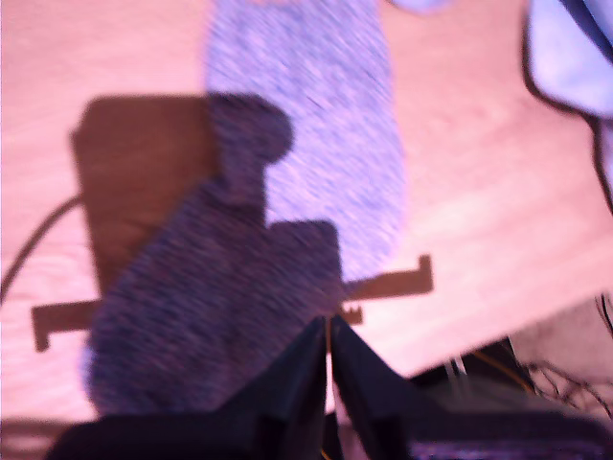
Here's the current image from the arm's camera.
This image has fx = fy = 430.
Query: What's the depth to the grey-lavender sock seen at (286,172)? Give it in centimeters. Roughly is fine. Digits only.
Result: 20
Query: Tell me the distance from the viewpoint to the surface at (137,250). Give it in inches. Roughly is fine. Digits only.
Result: 8
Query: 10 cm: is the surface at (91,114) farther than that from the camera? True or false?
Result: true
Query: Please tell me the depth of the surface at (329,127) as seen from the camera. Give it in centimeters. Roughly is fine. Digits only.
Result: 20
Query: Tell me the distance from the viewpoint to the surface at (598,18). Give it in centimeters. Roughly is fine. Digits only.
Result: 23
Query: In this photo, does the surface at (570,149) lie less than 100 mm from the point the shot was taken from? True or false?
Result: false
